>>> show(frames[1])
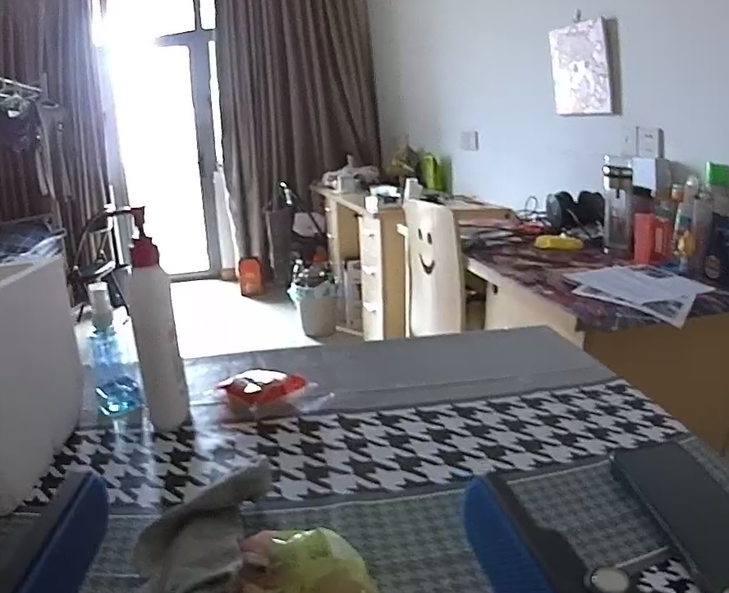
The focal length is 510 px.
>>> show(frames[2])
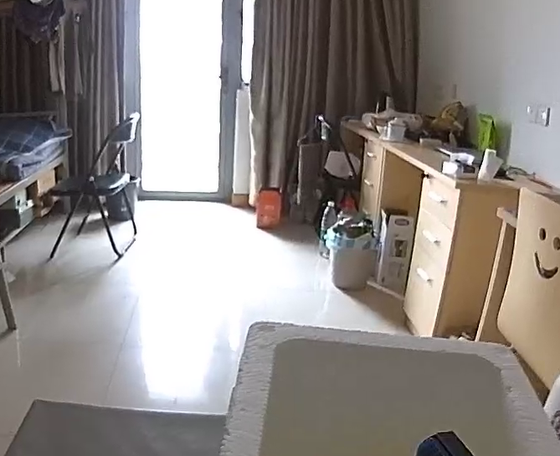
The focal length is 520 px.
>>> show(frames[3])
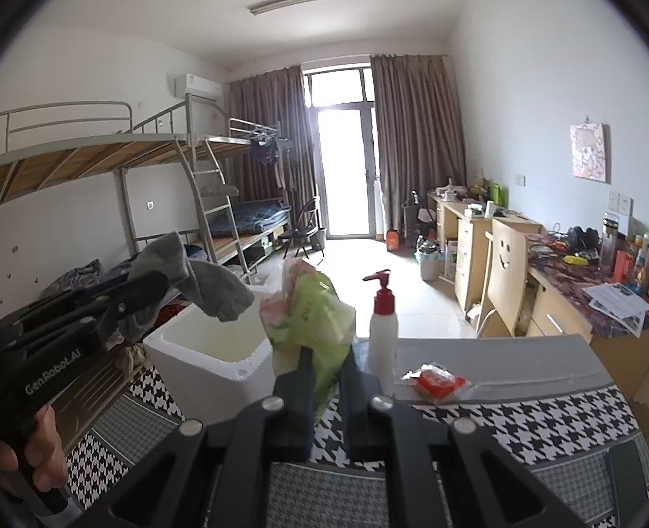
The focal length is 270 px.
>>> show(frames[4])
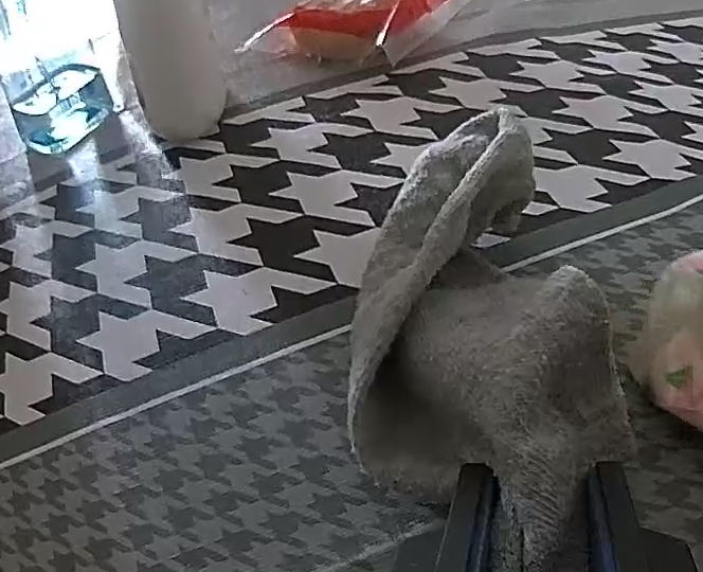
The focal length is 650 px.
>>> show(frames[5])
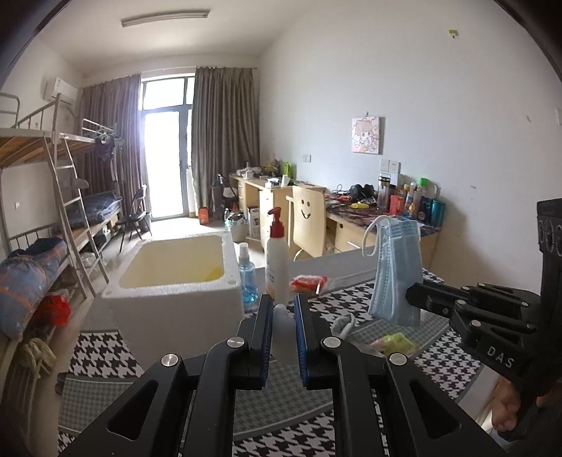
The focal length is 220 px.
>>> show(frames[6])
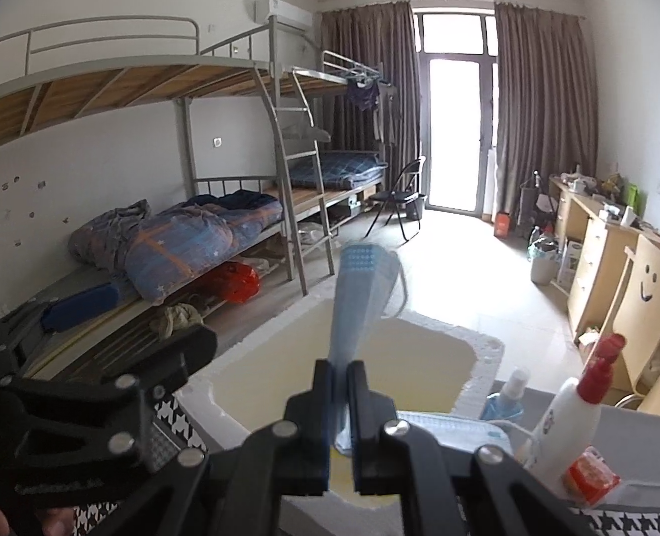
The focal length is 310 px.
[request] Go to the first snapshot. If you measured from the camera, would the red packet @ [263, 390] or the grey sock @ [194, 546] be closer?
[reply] The grey sock, I think.
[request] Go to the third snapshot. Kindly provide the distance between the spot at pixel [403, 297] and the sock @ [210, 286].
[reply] I'd say 86.2 inches.
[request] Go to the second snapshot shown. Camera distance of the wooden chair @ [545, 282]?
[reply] I'd say 46.3 inches.
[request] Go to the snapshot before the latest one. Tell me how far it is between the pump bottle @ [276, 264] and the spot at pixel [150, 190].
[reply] About 148.3 inches apart.
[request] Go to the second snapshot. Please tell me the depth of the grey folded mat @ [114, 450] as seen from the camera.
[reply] It's 15.9 inches away.
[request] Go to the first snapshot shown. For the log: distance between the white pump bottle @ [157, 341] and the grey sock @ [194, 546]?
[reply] Close to 7.7 inches.
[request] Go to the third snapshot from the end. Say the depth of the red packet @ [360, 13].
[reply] It's roughly 10.4 inches from the lens.
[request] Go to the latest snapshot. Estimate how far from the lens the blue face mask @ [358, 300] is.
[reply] Maybe 4.7 inches.
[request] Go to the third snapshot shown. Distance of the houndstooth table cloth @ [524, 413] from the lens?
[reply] It's 10.5 inches away.
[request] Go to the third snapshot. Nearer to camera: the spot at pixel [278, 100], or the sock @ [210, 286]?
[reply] The closer one is the sock @ [210, 286].
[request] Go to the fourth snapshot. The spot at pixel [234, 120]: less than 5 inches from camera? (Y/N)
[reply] N.
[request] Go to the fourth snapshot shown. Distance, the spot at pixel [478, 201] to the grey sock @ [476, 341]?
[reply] Somewhere around 1.8 inches.
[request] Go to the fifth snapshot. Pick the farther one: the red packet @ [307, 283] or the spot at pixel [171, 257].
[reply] The red packet @ [307, 283], I'd say.
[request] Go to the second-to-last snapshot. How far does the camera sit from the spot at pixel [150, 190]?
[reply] It's 126.0 inches away.
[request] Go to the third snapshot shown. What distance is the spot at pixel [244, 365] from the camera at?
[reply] Depth: 8.8 inches.
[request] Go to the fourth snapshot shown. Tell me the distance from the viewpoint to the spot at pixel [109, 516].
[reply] Roughly 5.7 inches from the viewpoint.
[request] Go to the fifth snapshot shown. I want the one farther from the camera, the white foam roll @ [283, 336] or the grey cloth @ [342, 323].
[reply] The grey cloth sits farther back.
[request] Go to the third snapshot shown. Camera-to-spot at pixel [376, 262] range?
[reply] The camera is 120.2 inches from the spot at pixel [376, 262].
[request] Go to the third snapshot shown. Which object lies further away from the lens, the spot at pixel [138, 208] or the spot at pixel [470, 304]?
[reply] The spot at pixel [138, 208] is the farther one.
